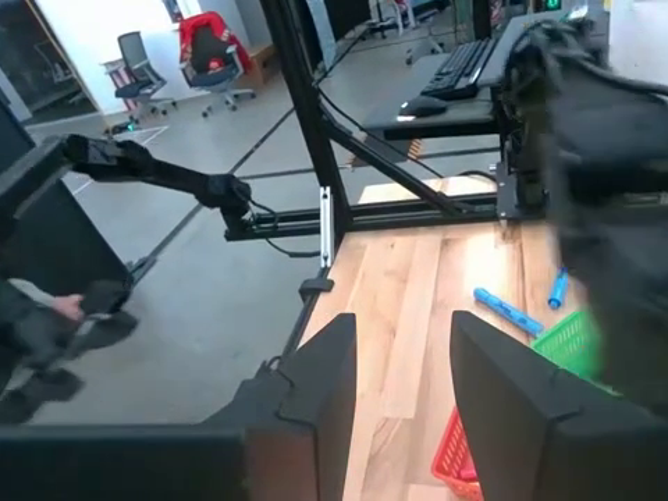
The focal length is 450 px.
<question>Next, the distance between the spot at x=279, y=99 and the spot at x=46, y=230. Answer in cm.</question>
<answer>325.1 cm.</answer>
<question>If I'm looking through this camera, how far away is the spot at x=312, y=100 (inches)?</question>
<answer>29.8 in.</answer>
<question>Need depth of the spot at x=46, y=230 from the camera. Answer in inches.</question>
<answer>86.3 in.</answer>
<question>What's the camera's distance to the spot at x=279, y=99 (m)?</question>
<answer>4.950 m.</answer>
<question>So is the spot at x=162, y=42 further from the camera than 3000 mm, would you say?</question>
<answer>Yes.</answer>
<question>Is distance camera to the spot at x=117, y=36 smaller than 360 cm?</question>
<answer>No.</answer>
